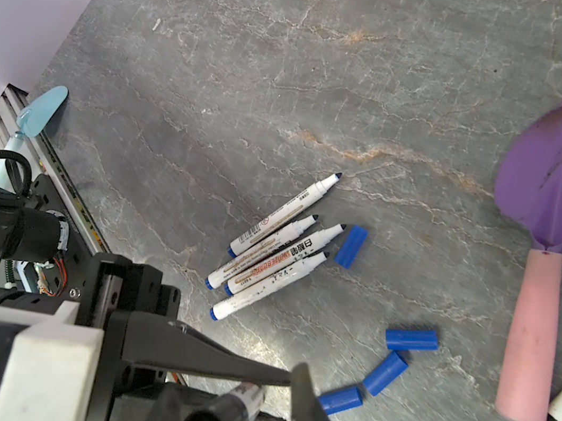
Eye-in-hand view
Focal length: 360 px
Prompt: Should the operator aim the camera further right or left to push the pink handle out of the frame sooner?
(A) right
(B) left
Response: (B)

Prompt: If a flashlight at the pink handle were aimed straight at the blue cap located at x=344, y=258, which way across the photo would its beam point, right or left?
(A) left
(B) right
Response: (A)

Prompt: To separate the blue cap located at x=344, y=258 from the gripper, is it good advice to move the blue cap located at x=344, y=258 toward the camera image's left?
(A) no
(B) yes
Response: (A)

